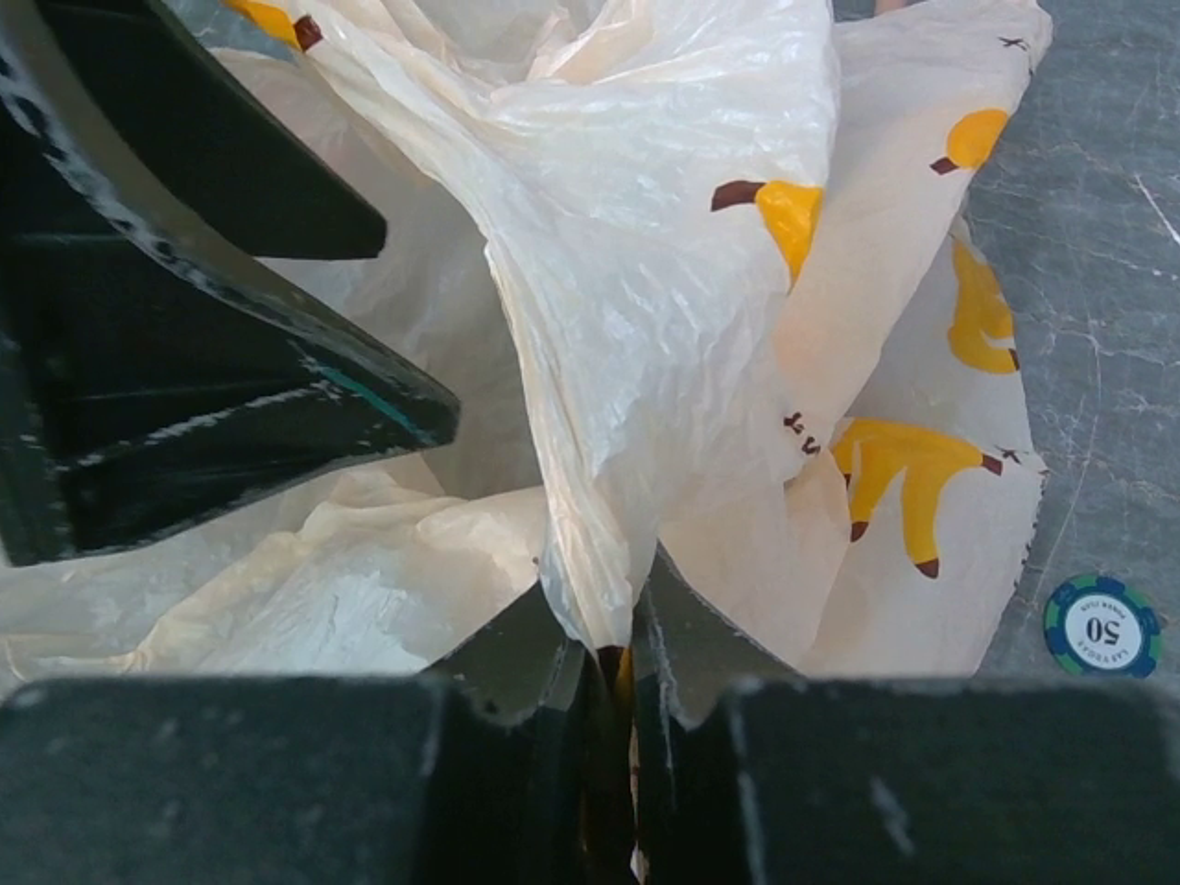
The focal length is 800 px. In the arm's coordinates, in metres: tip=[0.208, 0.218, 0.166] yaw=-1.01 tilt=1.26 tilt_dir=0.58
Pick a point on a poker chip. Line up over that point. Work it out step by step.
Poker chip: at (1103, 625)
Spot straight below the gripper: (613, 537)
Error right in the image ≈ 0.166 m
Error up in the image ≈ 0.005 m, ignoring height (the point only appears below the landing spot because of the viewpoint)
Image right, in the arm's axes = (cos(yaw), sin(yaw)) = (cos(-1.01), sin(-1.01)) = (0.532, -0.847)
Image up, in the arm's axes = (-sin(yaw), cos(yaw)) = (0.847, 0.532)
Move = error right × image right + error up × image up = 0.166 × (0.532, -0.847) + 0.005 × (0.847, 0.532) = (0.093, -0.138) m
Goal = tip + move = (0.208, 0.218) + (0.093, -0.138) = (0.301, 0.080) m
Length of the move = √(0.093² + (-0.138)²) = 0.166 m
Lined up to begin with (within 0.02 m)? 0.166 ≥ 0.02, so no
